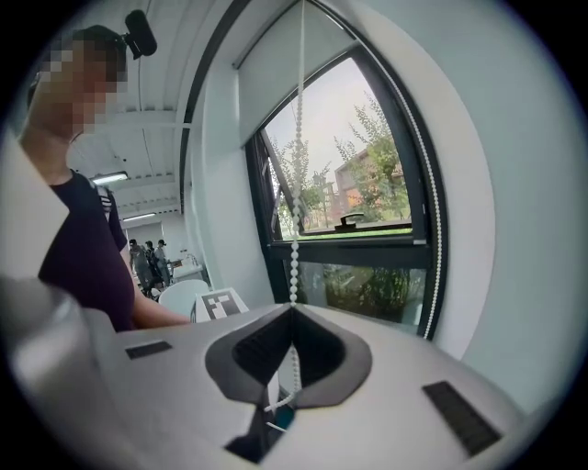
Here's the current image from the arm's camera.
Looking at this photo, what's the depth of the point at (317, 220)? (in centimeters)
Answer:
77.6 centimeters.
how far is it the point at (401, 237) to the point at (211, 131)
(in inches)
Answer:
37.7 inches.
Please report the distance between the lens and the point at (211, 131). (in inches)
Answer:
22.4 inches.
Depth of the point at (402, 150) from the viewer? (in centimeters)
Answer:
26.0 centimeters.
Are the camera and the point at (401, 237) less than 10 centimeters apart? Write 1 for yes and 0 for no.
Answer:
0
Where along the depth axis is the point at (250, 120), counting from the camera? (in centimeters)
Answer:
60.0 centimeters.
